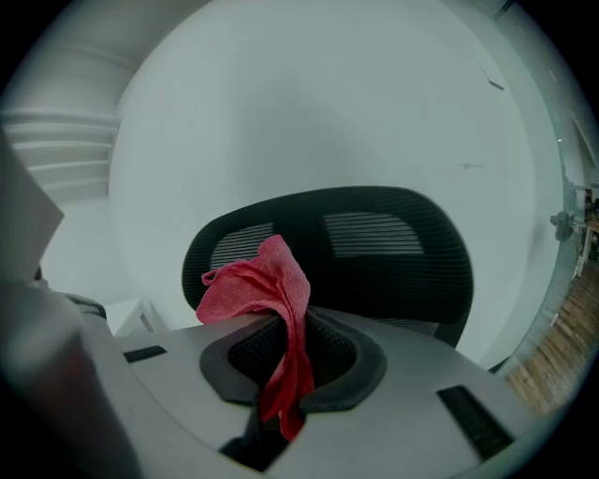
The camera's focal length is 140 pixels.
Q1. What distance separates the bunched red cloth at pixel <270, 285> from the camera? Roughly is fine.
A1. The depth is 11 centimeters.

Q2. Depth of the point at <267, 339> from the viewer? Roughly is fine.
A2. It's 8 centimeters away.

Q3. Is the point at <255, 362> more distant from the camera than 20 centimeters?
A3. no

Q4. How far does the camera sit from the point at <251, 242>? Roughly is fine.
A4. The point at <251, 242> sits about 18 centimeters away.

